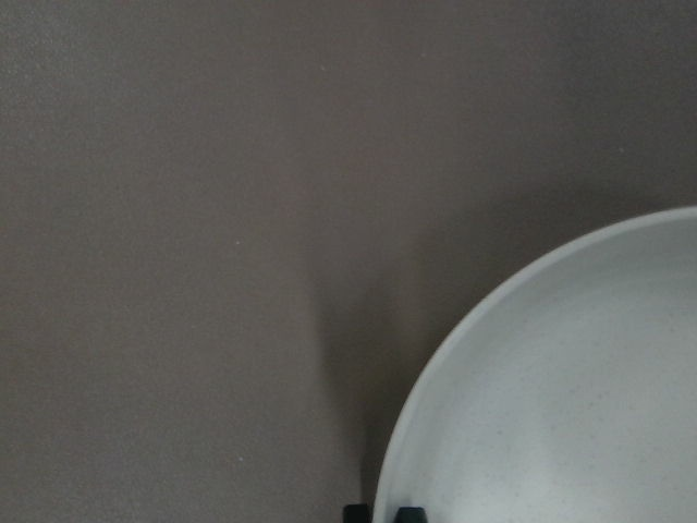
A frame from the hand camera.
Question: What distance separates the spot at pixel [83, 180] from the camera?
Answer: About 15.9 centimeters

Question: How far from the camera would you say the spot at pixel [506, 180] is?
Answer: About 16.3 centimeters

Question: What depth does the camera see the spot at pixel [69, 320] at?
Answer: About 15.8 centimeters

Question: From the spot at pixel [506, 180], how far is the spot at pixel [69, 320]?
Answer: About 14.5 centimeters

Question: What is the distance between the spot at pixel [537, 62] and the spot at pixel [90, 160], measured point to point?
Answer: About 14.6 centimeters

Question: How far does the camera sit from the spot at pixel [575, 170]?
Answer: About 16.3 centimeters

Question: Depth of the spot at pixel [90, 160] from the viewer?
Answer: About 15.9 centimeters

